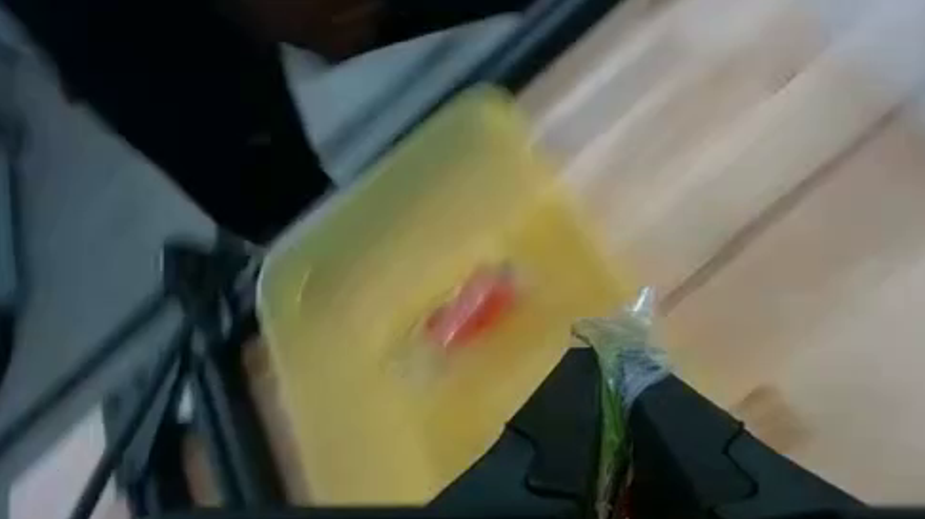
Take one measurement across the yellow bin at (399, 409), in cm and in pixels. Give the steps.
Physical size ≈ 14.5 cm
Edge pixels: (288, 423), (565, 199)
Size in pixels = sqrt((565 - 288)^2 + (423 - 199)^2) = 356 px
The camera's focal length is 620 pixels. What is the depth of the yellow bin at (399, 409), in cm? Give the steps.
Depth = focal length * physical size / size in pixels = 620 * 14.5 / 356 = 25.3 cm
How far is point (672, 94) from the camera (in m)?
0.273
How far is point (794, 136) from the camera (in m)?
0.244
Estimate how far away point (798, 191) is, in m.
0.236
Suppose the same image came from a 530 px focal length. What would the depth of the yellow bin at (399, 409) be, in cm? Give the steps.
Depth = focal length * physical size / size in pixels = 530 * 14.5 / 356 = 21.6 cm
